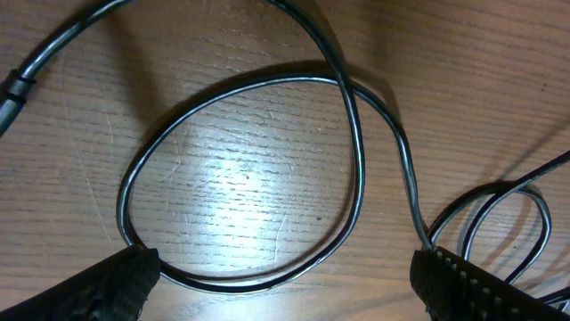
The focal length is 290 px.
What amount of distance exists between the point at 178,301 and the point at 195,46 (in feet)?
0.47

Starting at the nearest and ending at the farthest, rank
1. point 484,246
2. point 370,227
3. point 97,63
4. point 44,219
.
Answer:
point 97,63, point 44,219, point 370,227, point 484,246

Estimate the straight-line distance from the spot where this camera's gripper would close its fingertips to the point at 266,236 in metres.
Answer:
0.06

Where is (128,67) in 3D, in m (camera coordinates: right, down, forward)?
(-0.059, -0.035, 0.106)

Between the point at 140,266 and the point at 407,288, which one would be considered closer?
the point at 140,266

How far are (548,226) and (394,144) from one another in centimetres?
13.6

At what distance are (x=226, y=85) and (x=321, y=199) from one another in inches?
2.95

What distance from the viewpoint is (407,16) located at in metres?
0.12

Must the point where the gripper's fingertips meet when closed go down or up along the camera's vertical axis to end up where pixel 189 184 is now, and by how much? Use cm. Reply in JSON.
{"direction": "up", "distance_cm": 2.3}

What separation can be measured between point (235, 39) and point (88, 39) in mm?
51

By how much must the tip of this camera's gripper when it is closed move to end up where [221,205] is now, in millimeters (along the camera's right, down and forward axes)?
(-31, -12, 48)

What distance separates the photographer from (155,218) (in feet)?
0.46

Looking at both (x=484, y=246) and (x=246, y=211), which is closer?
(x=246, y=211)

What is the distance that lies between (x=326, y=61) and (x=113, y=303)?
0.359 ft

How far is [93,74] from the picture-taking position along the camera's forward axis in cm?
10.5

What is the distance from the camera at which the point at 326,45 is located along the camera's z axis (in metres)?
0.11

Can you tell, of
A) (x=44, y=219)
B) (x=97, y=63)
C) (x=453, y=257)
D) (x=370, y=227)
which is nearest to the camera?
(x=453, y=257)

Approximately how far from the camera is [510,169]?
16.5cm

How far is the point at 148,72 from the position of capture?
0.11 m

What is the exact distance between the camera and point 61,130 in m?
0.11

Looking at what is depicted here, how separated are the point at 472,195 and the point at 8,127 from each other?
0.22 metres

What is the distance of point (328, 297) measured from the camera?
0.19m

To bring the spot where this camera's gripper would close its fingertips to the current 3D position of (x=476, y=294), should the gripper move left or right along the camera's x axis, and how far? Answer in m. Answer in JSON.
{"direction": "right", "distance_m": 0.048}

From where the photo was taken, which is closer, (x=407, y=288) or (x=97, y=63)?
(x=97, y=63)

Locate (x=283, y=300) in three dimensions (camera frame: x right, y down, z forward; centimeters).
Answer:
(-0.2, 9.1, 18.7)

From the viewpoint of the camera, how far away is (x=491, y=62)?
0.429ft

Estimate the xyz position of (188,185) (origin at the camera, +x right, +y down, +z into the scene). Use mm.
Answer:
(-46, 12, 134)
